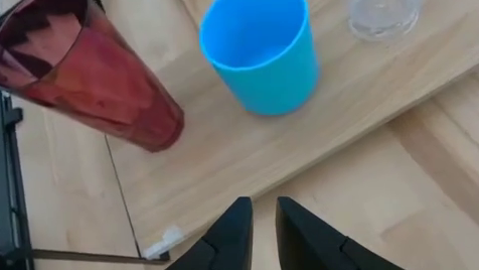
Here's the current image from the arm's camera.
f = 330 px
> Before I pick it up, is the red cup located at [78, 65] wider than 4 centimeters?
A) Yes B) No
A
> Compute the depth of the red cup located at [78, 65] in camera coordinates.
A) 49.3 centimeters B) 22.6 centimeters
B
